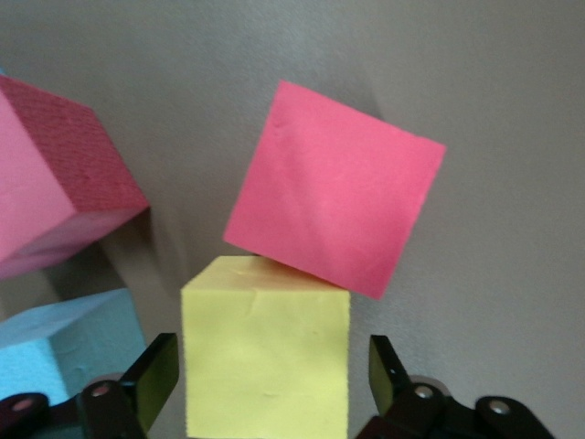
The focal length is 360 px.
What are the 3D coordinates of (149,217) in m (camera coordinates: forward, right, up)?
(0.188, -0.078, 0.003)

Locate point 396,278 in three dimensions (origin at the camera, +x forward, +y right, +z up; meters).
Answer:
(0.189, 0.054, -0.029)

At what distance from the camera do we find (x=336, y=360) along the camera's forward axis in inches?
5.20

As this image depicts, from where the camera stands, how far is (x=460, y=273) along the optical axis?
18.7 centimetres

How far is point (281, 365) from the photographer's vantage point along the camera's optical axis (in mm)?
133

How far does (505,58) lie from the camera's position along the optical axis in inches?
6.80

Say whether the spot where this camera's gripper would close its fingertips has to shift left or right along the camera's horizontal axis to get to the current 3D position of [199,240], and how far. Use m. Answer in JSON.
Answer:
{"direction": "left", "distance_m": 0.041}

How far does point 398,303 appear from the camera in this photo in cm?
19.0

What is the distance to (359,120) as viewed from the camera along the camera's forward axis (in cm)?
11.9

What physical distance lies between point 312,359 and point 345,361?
0.012 meters

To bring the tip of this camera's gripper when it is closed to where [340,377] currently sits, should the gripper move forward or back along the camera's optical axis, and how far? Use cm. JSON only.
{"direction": "back", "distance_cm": 3.1}

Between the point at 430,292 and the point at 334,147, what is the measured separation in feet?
0.361

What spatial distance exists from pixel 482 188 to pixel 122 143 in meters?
0.188

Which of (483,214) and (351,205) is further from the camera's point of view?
(483,214)

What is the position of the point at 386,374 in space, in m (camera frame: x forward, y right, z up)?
(0.124, 0.032, -0.053)

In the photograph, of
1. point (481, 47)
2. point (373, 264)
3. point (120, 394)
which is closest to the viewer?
point (120, 394)

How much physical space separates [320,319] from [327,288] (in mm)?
12

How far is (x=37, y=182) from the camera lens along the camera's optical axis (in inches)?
5.01

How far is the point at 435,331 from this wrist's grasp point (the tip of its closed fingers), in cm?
9.1

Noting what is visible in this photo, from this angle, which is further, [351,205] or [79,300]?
[79,300]

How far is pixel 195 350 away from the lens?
133mm

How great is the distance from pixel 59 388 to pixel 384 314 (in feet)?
0.493

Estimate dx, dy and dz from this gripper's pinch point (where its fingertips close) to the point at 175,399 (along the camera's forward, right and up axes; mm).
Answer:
(37, -59, -38)

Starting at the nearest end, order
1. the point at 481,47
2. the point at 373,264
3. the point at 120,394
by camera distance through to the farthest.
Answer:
the point at 120,394 → the point at 373,264 → the point at 481,47

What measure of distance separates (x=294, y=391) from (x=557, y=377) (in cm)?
15.7

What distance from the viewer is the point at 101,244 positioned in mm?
190

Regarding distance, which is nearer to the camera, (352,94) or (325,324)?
(325,324)
